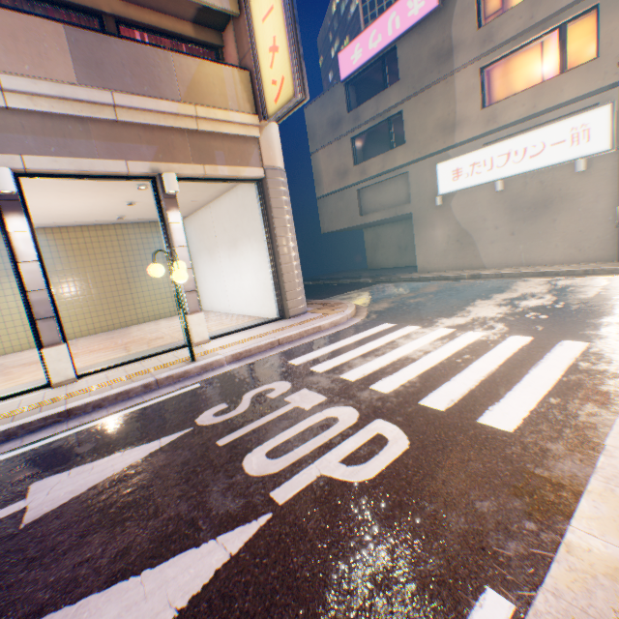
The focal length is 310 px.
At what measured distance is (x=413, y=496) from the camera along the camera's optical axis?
2527 millimetres

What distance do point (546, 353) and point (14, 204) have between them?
969cm

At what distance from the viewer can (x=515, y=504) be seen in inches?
91.2

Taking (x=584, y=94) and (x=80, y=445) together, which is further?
(x=584, y=94)

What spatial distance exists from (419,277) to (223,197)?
32.2 ft

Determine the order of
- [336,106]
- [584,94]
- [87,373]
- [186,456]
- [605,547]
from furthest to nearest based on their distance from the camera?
[336,106] > [584,94] > [87,373] > [186,456] > [605,547]

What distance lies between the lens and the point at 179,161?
24.8 feet

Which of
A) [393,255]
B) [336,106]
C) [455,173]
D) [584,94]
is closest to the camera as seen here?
[584,94]

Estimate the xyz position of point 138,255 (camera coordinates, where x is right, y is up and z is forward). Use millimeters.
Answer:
(-7541, 2371, 13672)

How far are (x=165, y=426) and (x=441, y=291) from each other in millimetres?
10258

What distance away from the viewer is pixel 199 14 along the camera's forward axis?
331 inches

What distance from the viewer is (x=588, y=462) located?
2596 mm

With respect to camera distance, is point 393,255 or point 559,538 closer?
point 559,538

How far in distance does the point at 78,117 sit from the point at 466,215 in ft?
48.1

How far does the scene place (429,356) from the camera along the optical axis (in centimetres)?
545

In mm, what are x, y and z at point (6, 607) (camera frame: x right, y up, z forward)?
(-2086, -2052, 2129)

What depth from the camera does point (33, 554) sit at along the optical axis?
2537 mm

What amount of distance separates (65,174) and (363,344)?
283 inches

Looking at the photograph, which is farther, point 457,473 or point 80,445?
point 80,445

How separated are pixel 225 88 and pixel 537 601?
10186 mm

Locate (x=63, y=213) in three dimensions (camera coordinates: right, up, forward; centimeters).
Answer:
(-800, 313, 1006)

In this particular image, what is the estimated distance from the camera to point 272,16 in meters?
7.18

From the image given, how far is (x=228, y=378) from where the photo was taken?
5.89m
